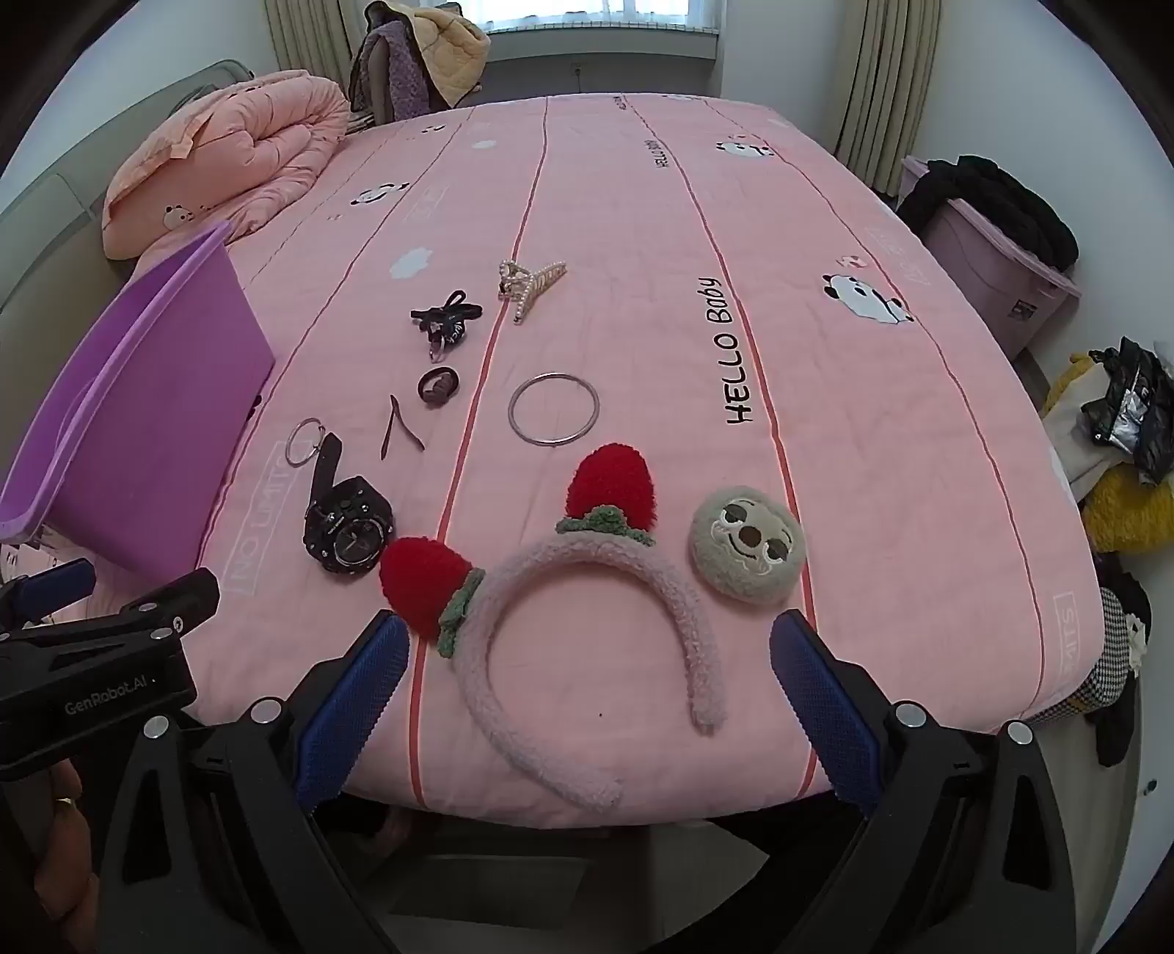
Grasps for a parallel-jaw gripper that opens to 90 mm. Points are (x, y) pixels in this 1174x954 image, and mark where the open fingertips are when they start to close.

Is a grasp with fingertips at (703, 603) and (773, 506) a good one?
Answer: Yes

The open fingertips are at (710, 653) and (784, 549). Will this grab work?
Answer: No

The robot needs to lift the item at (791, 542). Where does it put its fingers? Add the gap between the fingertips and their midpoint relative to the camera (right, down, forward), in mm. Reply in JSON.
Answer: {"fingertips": [[685, 515], [799, 591]], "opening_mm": 90, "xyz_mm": [98, 34, 277]}

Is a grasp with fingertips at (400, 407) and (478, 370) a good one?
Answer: Yes

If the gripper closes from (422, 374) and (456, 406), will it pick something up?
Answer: Yes

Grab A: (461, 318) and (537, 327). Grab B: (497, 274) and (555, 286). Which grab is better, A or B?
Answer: B

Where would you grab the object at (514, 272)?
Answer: [[494, 283], [547, 288]]

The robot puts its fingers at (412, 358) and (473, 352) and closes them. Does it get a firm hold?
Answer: No

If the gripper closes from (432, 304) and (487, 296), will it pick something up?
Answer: No

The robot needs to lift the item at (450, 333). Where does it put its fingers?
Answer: [[426, 330], [473, 324]]

